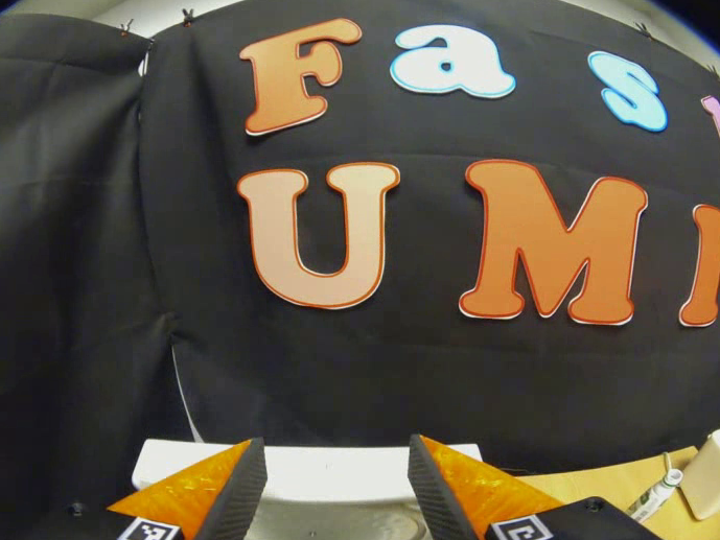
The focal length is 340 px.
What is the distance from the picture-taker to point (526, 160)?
1.731ft

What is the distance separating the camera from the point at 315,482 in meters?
0.16

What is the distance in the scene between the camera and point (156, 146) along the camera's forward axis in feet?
2.36

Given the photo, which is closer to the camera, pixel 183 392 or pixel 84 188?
pixel 84 188

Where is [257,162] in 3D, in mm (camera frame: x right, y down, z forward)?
(-219, -276, 682)

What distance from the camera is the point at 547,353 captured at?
0.56 meters

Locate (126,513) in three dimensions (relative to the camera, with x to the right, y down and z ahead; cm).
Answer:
(-7.7, 9.0, 6.1)

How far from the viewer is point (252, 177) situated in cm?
68.6

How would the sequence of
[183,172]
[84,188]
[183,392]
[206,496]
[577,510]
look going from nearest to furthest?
[577,510] → [206,496] → [84,188] → [183,172] → [183,392]

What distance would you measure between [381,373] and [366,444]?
232 mm

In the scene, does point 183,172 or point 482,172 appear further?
point 183,172

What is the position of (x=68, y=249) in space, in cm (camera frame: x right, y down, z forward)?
(-60.1, -7.5, 50.1)

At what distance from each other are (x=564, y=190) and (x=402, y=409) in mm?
598

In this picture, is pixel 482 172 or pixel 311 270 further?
pixel 311 270

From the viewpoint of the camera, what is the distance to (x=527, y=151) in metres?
0.53

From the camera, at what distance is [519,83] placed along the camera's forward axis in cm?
50.9

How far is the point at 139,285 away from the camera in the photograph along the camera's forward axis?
721 mm

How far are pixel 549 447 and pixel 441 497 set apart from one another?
0.71m

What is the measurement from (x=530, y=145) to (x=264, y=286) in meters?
0.65

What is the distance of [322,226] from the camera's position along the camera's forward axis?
0.66 metres

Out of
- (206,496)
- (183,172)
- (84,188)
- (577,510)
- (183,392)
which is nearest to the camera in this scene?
(577,510)

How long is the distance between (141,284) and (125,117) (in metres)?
0.53

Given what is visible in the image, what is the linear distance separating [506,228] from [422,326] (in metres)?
0.26
